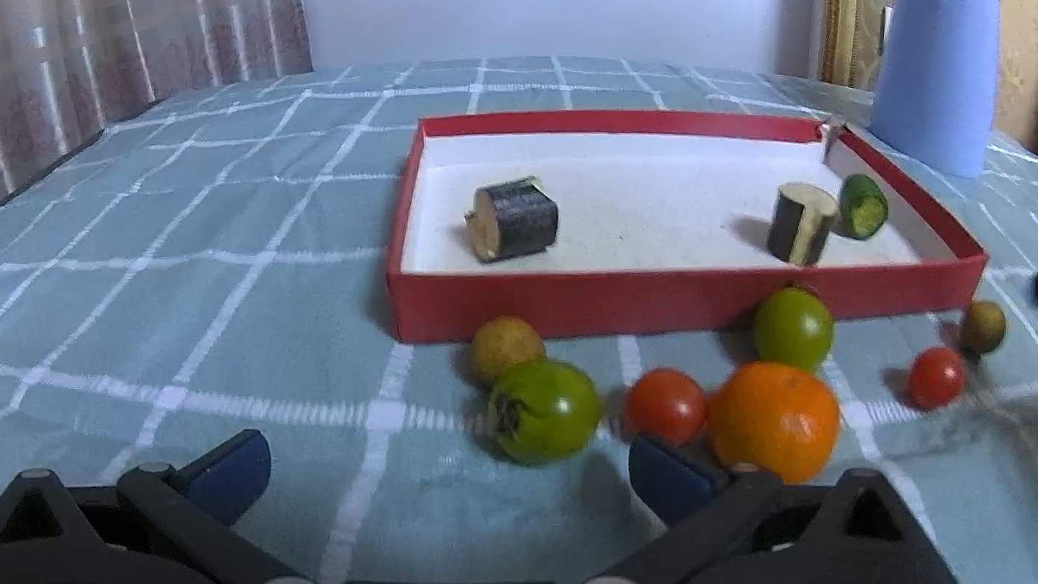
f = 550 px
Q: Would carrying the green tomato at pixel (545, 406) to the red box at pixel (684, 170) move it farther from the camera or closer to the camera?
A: Farther
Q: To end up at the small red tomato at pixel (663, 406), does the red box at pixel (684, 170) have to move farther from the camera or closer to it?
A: Closer
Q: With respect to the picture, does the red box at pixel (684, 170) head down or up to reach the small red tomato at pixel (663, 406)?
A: Down
